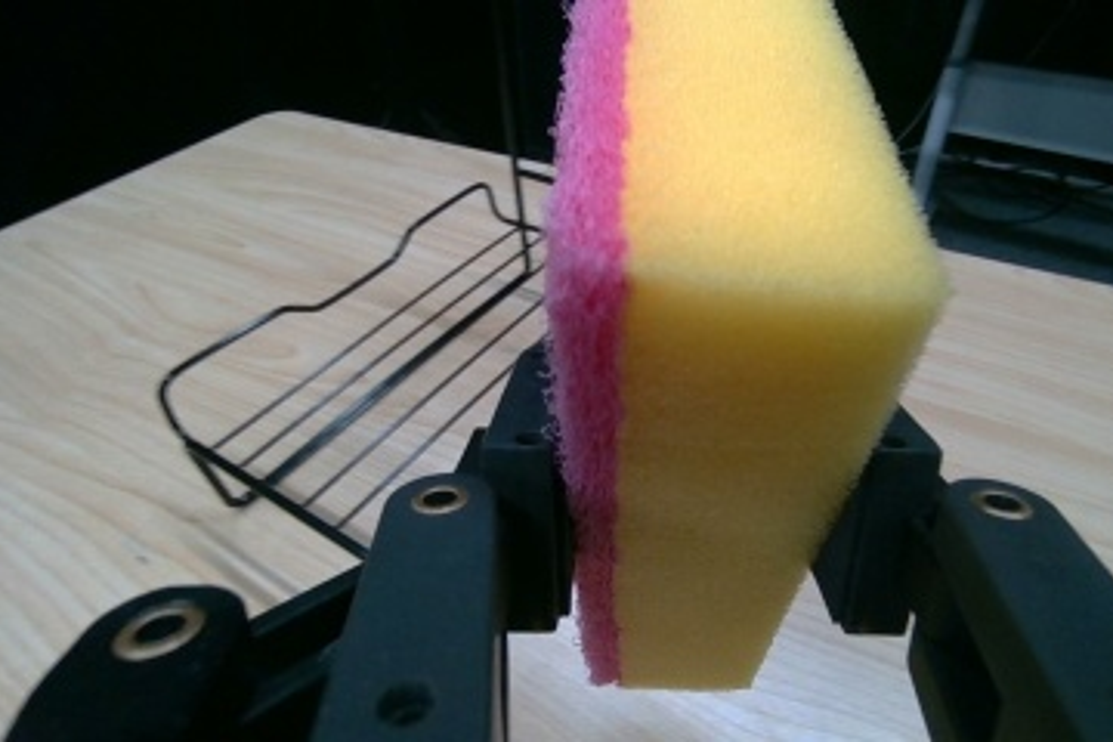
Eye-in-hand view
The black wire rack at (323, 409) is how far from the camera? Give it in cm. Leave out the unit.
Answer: 31.8
